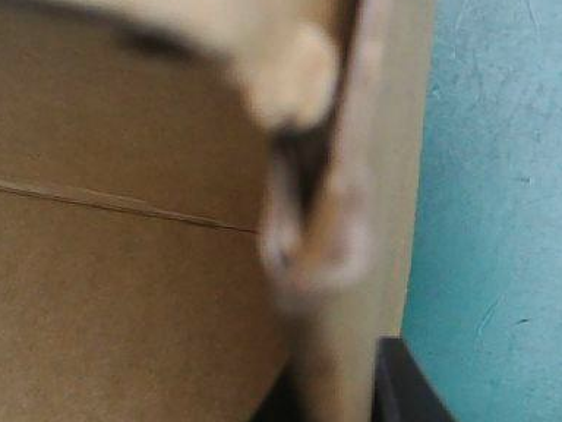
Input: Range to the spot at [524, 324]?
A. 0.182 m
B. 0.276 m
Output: B
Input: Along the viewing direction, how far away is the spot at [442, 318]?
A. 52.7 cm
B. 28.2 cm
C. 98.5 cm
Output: B
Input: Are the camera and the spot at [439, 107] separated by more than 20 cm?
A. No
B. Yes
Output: B
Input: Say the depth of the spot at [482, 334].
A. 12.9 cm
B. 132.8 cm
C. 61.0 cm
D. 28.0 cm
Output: D
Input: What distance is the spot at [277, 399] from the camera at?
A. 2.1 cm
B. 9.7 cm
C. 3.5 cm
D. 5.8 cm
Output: B
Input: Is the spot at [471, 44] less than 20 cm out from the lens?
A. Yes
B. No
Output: B
